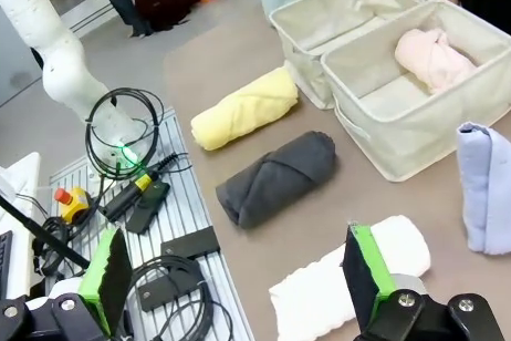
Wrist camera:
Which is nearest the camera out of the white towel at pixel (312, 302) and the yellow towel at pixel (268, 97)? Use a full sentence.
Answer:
Out of the white towel at pixel (312, 302) and the yellow towel at pixel (268, 97), closest to the camera is the white towel.
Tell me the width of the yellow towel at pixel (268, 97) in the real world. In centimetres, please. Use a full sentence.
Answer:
The true width of the yellow towel at pixel (268, 97) is 8.3 centimetres.
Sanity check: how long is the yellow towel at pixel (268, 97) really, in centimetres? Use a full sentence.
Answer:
The object referred to as the yellow towel at pixel (268, 97) is roughly 22.0 centimetres long.
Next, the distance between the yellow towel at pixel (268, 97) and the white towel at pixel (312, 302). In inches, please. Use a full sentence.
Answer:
Measured point to point, the yellow towel at pixel (268, 97) and the white towel at pixel (312, 302) are 16.5 inches apart.
